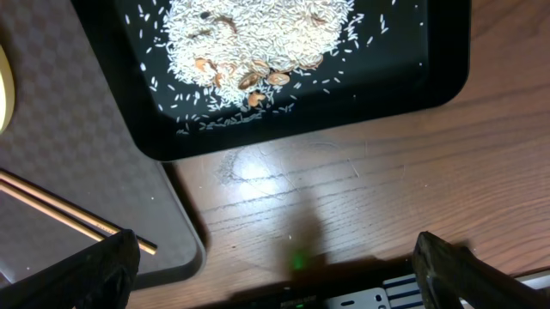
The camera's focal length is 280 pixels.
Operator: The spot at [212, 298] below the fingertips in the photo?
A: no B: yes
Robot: B
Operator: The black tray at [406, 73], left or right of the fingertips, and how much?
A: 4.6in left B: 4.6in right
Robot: B
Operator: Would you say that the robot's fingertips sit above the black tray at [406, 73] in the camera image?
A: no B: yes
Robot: A
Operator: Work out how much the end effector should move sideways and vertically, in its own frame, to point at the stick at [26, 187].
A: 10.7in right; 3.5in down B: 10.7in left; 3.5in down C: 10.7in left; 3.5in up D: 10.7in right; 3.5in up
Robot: B
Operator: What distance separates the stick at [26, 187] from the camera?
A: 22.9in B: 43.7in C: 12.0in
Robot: C
